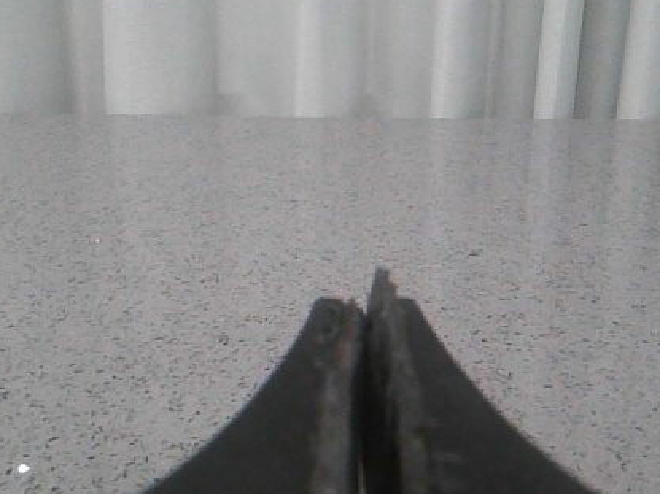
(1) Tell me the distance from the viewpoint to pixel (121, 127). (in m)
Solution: In camera coordinates, pixel (121, 127) has a depth of 0.701 m.
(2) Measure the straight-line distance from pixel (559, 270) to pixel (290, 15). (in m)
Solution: As the crow flies, pixel (559, 270) to pixel (290, 15) is 0.419 m.
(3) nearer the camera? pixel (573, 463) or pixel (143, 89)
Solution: Depth-wise, of pixel (573, 463) and pixel (143, 89), the nearer is pixel (573, 463).
